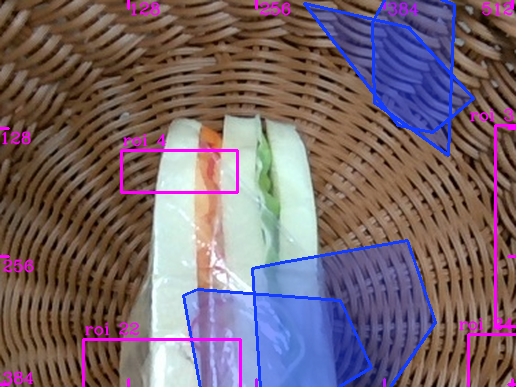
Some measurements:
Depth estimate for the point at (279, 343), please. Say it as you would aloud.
fourteen centimetres
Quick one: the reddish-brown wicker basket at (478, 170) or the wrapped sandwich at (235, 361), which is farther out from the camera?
the reddish-brown wicker basket
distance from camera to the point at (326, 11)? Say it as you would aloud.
nineteen centimetres
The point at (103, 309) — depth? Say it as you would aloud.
twenty-two centimetres
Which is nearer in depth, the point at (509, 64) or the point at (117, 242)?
the point at (509, 64)
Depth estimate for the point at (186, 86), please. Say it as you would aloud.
twenty-one centimetres
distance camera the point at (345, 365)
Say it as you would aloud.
twenty-one centimetres
